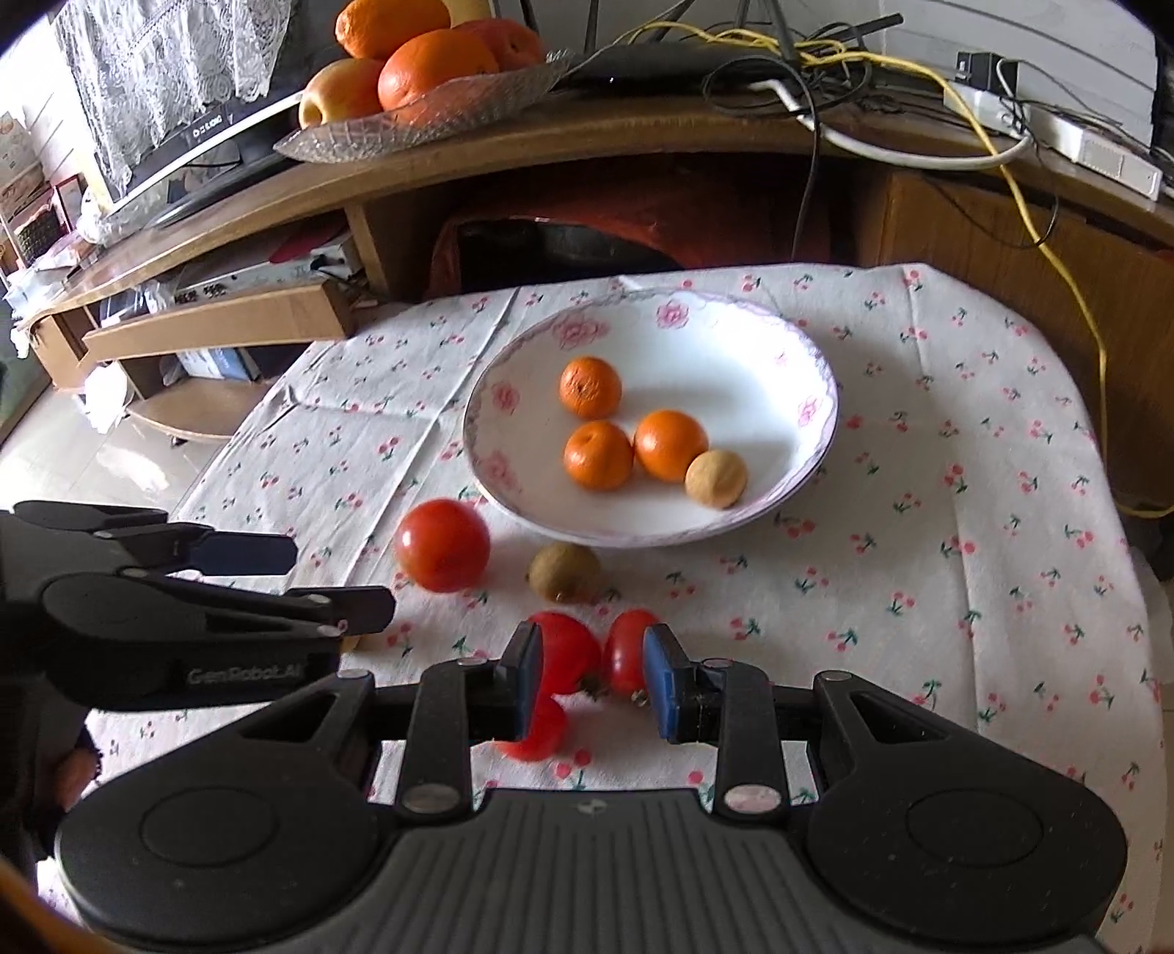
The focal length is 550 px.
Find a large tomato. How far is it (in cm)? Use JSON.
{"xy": [442, 538], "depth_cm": 22.4}
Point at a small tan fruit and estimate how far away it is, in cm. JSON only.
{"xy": [715, 478], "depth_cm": 22.2}
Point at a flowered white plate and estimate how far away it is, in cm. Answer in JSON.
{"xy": [727, 362], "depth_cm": 29.7}
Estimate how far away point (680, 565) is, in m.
0.235
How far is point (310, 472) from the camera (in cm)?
31.8
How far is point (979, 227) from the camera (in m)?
0.261
